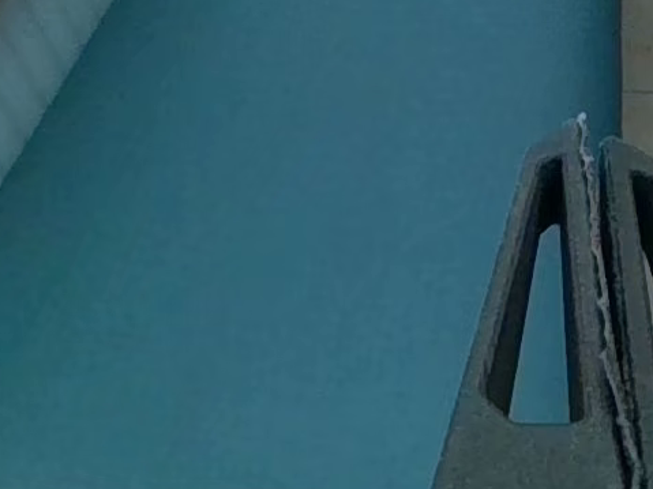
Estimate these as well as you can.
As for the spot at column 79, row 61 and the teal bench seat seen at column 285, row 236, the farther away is the spot at column 79, row 61.
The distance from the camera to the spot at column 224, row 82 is 86.5 centimetres.
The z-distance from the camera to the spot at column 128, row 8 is 96.9 centimetres.
